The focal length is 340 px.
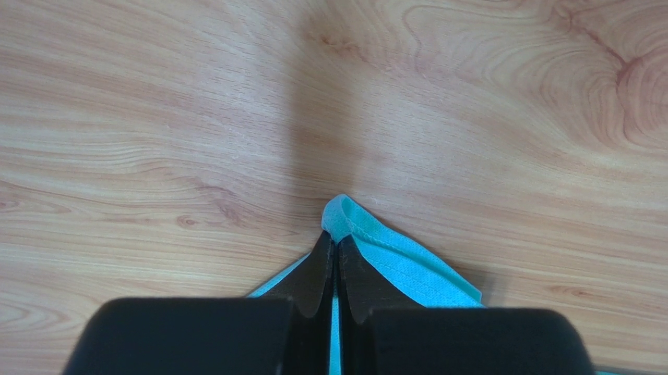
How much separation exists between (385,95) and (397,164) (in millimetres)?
28

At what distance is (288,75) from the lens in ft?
0.372

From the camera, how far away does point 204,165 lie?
0.428 feet

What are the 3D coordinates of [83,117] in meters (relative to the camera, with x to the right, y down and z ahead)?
(-0.090, -0.026, 0.118)

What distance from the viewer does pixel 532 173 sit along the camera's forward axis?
0.453 ft

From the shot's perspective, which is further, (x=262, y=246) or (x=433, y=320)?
(x=262, y=246)

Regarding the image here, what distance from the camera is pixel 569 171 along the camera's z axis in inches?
5.44

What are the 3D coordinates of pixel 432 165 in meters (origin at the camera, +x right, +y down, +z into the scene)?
(0.037, -0.010, 0.134)

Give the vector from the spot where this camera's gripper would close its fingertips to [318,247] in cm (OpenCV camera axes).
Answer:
(-0.6, 0.0, -3.4)

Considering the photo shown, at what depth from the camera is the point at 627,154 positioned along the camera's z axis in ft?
0.443

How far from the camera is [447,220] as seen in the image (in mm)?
150

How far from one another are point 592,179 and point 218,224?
0.160 metres

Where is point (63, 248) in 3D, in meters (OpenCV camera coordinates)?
(-0.123, 0.026, 0.150)

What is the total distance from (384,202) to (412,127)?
0.034 metres

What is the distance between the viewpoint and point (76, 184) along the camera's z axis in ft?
0.434

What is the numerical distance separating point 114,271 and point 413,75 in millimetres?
158

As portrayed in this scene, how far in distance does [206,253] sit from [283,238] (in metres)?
0.037

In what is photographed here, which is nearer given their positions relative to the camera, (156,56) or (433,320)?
(433,320)

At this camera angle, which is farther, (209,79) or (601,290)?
(601,290)

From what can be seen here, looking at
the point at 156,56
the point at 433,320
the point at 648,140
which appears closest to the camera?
the point at 433,320

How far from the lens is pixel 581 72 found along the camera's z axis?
11.6 cm

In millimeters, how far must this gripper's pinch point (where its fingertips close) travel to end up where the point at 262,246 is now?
35

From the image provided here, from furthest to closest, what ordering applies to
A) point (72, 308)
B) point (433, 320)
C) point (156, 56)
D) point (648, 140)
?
point (72, 308)
point (648, 140)
point (156, 56)
point (433, 320)

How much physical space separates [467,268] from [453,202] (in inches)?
1.67

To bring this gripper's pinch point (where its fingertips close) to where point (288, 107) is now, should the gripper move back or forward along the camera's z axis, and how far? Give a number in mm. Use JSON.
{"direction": "back", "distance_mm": 30}

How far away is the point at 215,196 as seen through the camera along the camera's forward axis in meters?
0.138

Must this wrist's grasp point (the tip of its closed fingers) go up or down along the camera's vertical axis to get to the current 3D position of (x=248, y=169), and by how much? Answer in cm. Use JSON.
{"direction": "up", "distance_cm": 2.7}
